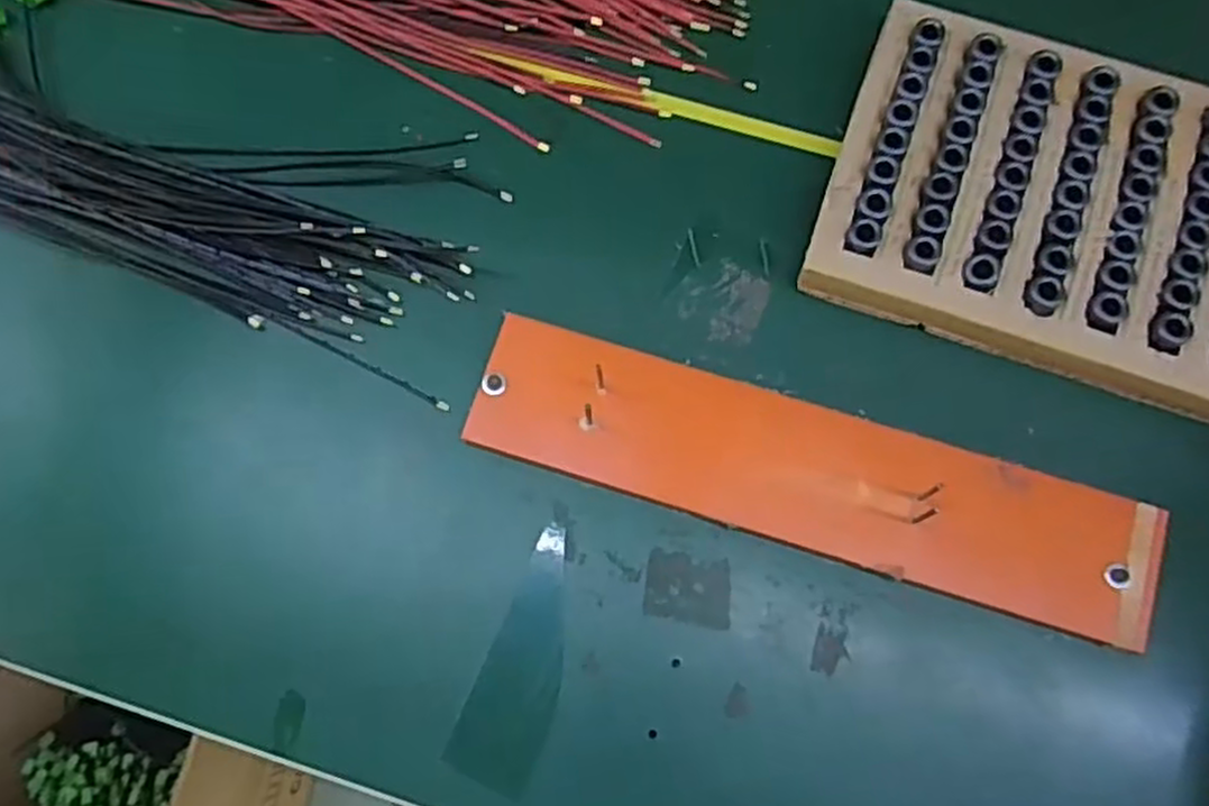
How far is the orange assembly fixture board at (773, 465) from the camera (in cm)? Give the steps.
Endpoints: (480, 380), (1158, 584)
True size ≈ 35.2 cm
Size in the image = √((1158 - 480)² + (584 - 380)²) = 708 px
Focal length ≈ 840 px
Distance from the camera = focal length × true size / size in the image = 840 × 35.2 / 708 = 41.8 cm
